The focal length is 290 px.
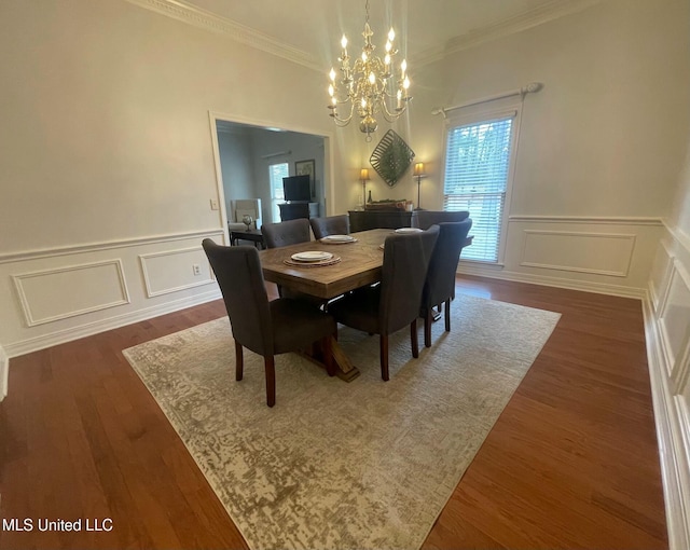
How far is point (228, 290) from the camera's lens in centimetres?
158

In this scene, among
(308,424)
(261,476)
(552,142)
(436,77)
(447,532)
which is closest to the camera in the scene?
(447,532)

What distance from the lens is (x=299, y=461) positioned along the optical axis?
1.31 metres

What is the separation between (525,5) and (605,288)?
124 inches

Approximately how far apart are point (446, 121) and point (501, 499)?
421 cm

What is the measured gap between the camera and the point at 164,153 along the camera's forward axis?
9.29 ft

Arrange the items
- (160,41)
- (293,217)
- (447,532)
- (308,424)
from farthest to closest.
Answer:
(293,217)
(160,41)
(308,424)
(447,532)

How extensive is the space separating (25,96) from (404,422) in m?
3.45

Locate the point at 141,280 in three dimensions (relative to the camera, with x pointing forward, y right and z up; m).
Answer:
(2.87, -2.04, -0.06)

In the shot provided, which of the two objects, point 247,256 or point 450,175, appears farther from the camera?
point 450,175

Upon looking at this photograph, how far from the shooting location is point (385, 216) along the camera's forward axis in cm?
443

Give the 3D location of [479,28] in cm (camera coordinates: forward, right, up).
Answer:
(335, 158, 289)

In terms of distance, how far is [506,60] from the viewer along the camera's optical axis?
3.38 meters

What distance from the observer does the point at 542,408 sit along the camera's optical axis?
5.23 ft

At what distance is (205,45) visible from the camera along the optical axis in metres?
2.92

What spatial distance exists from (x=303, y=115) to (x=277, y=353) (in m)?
3.47

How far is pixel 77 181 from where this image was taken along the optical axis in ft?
7.86

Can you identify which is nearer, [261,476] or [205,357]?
[261,476]

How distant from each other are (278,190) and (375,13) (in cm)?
496

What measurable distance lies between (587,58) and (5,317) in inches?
228

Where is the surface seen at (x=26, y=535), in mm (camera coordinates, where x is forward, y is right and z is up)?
(1055, -1176, -961)

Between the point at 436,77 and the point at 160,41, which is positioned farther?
the point at 436,77

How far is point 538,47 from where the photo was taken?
3174mm
